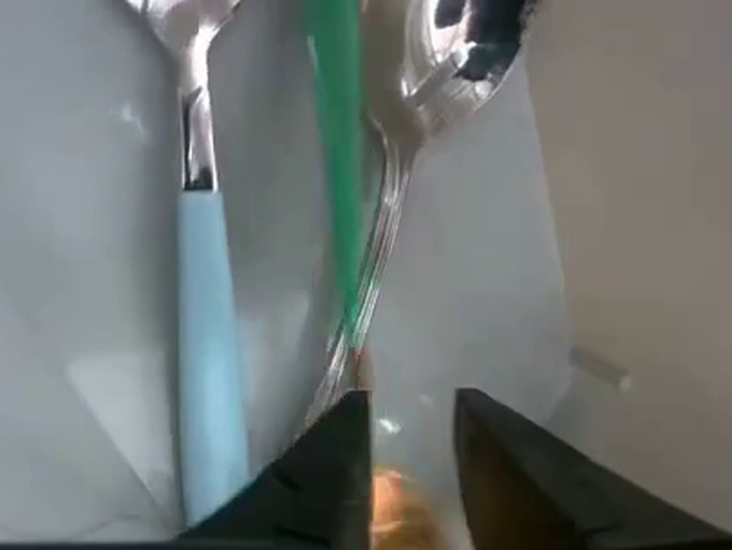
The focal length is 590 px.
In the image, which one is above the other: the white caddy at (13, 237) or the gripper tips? the white caddy at (13, 237)
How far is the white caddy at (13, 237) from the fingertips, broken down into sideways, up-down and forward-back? 77 millimeters to the left; 32 millimeters up; 12 millimeters forward
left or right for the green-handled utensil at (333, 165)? left
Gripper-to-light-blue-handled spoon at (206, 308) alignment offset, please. 45 millimeters to the left; 15 millimeters up
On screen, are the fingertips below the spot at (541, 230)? yes
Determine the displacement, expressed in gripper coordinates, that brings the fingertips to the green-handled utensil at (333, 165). 19 millimeters to the left; 43 millimeters up; 40 millimeters forward
